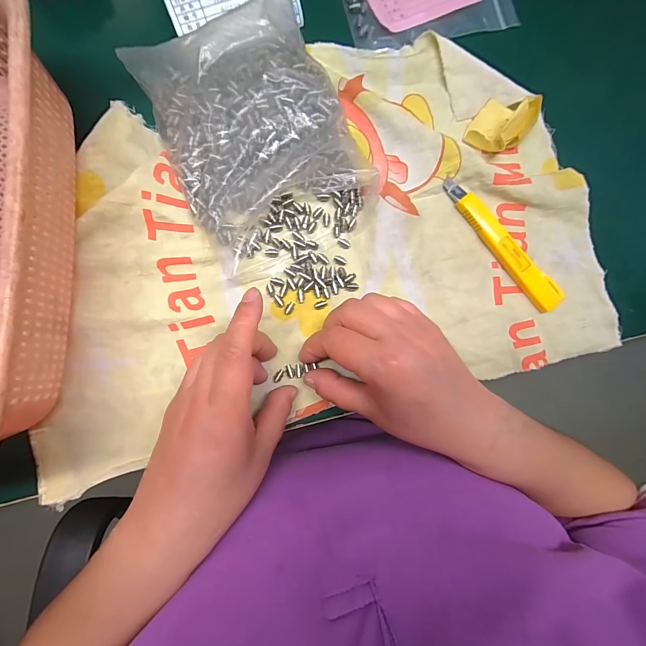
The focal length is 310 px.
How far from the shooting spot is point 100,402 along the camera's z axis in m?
0.228

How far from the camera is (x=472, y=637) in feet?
0.473

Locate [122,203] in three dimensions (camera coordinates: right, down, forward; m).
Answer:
(-0.147, -0.087, 0.230)

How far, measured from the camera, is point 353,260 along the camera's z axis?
251mm

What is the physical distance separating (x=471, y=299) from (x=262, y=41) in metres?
0.271

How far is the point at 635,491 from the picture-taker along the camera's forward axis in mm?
249

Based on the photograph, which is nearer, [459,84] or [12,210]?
[12,210]

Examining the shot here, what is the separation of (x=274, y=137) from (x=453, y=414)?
23.2 centimetres

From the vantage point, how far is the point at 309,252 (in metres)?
0.246

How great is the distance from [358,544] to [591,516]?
0.190 meters

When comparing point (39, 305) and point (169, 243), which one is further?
point (169, 243)

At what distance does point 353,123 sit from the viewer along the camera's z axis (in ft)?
0.856

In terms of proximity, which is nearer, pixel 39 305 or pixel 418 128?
pixel 39 305

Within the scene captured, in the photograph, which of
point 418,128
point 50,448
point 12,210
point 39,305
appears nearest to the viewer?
point 12,210

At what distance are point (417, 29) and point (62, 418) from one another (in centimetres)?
42.3

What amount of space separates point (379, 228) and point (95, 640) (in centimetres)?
31.2

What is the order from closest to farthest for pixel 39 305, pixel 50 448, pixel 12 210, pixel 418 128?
pixel 12 210, pixel 39 305, pixel 50 448, pixel 418 128

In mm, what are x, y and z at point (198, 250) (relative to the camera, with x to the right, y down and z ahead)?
(-95, -55, 241)

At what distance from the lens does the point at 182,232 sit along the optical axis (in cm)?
24.2

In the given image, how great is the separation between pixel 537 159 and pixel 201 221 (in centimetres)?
28.8

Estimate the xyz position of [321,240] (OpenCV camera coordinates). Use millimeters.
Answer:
(-2, -66, 250)

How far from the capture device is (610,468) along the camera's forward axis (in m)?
0.254

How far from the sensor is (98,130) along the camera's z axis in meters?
0.238
